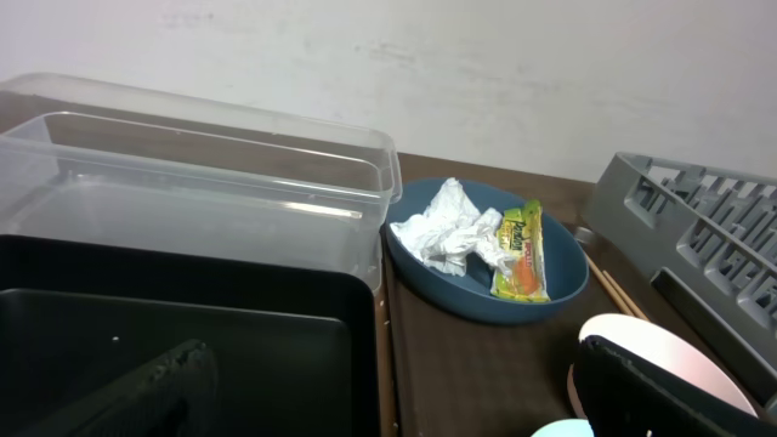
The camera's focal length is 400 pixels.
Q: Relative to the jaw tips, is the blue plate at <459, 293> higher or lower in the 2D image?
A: The blue plate at <459, 293> is higher in the 2D image.
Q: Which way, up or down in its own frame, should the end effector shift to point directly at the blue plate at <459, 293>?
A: It's down in the gripper's frame.
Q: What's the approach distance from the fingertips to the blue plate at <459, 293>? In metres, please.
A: 0.193 m or so.
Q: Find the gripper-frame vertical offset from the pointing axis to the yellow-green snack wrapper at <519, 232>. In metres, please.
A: The gripper should go 0.131 m down.
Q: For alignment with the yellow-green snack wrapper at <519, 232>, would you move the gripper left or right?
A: From what I can see, right.
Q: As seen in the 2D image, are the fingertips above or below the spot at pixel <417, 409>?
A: The fingertips appear above the spot at pixel <417, 409> in the 2D image.
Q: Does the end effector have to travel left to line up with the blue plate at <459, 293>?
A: no
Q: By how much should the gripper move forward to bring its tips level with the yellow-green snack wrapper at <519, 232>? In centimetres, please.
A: That'd be 31.1 cm.
